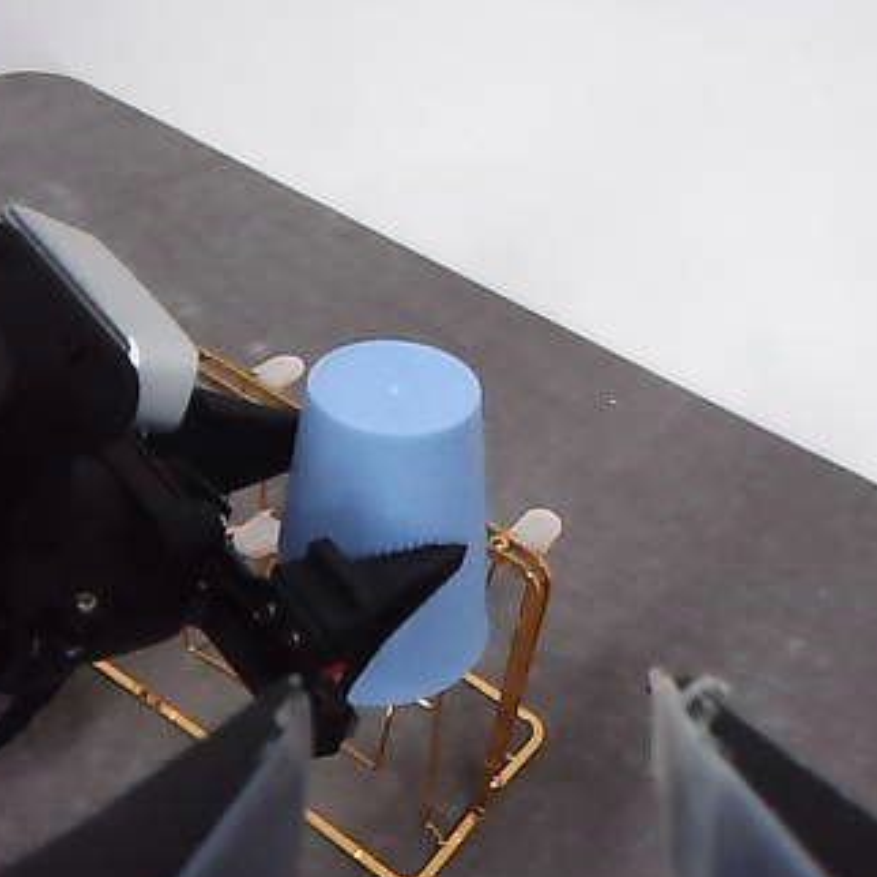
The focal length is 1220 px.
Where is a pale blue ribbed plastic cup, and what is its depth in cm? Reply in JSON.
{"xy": [390, 428], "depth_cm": 35.2}
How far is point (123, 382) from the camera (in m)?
0.312
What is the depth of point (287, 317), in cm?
89.3
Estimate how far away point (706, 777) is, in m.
0.115
